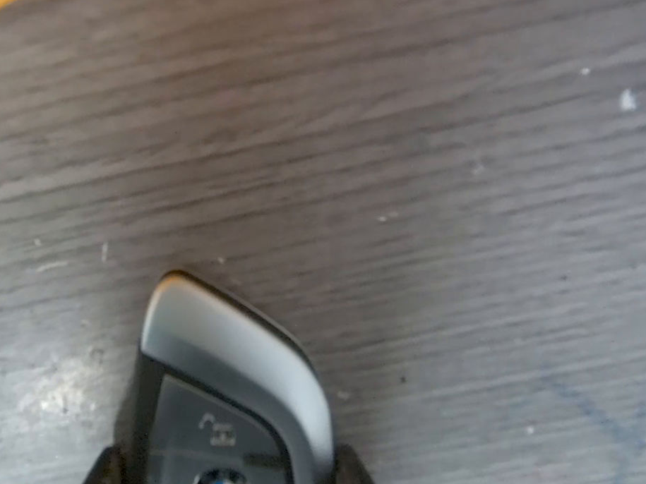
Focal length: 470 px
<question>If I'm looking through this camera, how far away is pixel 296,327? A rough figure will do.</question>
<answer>4 inches</answer>
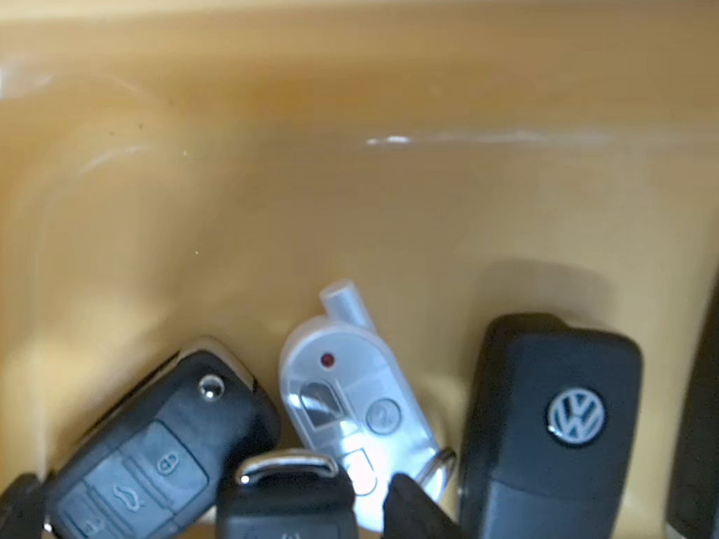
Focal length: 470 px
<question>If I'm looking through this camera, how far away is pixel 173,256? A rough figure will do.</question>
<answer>4 inches</answer>
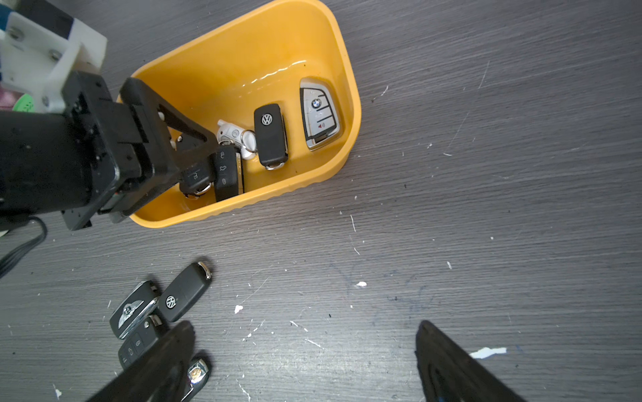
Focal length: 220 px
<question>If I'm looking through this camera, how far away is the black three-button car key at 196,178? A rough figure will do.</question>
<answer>9 inches</answer>
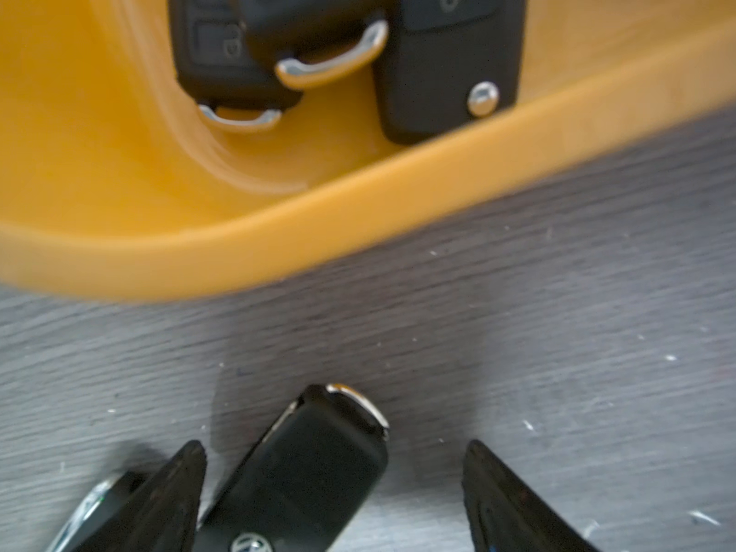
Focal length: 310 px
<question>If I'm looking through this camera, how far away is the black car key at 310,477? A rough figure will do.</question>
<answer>3 inches</answer>
